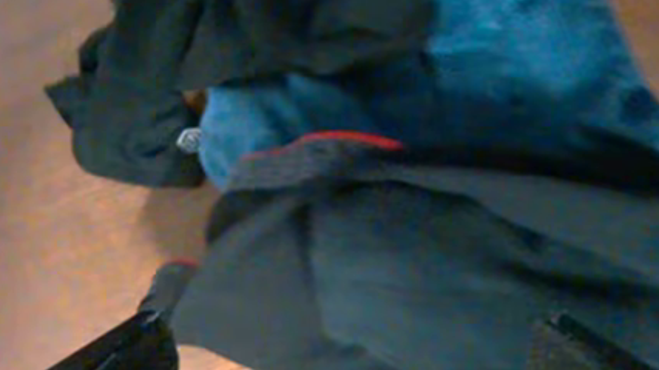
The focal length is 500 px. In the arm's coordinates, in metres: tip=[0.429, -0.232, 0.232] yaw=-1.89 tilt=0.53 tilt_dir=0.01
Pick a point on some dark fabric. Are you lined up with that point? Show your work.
Dark fabric: at (389, 267)
Spot straight below the gripper: (398, 262)
Gap right in the image ≈ -0.003 m
Gap up in the image ≈ -0.002 m
Image right, in the arm's axes = (cos(yaw), sin(yaw)) = (cos(-1.89), sin(-1.89)) = (-0.314, -0.949)
Image up, in the arm's axes = (-sin(yaw), cos(yaw)) = (0.949, -0.314)
Move = gap right × image right + gap up × image up = -0.003 × (-0.314, -0.949) + (-0.002) × (0.949, -0.314) = (-0.001, 0.003) m
Target = tip + move = (0.429, -0.232) + (-0.001, 0.003) = (0.428, -0.229) m
Distance to move = √((-0.001)² + 0.003²) = 0.003 m
Lined up (within 0.02 m)? 0.003 < 0.02, so yes
